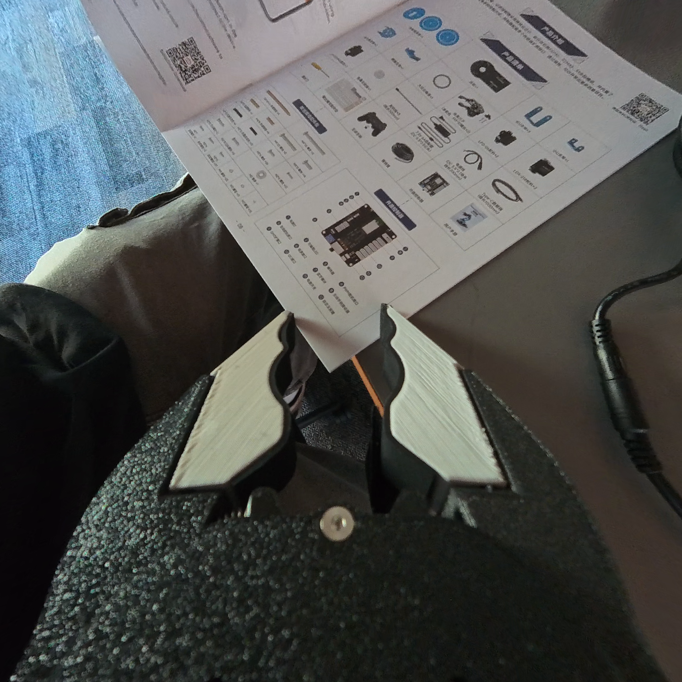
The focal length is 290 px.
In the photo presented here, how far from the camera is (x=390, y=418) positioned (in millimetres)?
76

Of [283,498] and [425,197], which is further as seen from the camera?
[283,498]

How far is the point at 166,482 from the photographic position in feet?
0.204

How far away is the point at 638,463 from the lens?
0.391 feet

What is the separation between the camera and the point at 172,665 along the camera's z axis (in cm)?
3.7

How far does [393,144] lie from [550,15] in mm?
163

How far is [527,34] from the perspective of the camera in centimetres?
20.2

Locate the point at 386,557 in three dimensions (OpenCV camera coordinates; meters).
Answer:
(0.008, 0.036, 0.047)

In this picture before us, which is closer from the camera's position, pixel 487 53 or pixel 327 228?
pixel 327 228

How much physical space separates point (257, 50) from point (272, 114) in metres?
0.055

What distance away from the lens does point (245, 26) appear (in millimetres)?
196

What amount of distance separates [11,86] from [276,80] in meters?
2.115

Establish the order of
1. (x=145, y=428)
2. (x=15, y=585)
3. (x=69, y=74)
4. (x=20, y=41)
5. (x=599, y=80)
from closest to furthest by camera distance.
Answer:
(x=15, y=585), (x=599, y=80), (x=145, y=428), (x=69, y=74), (x=20, y=41)

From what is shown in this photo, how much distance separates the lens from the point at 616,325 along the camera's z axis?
14.3 cm

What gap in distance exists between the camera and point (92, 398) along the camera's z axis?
0.221m

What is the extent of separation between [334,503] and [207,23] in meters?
0.361

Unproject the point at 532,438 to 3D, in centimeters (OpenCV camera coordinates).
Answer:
(4.8, 2.4, 7.1)

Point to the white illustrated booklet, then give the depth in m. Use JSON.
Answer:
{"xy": [369, 166], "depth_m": 0.179}
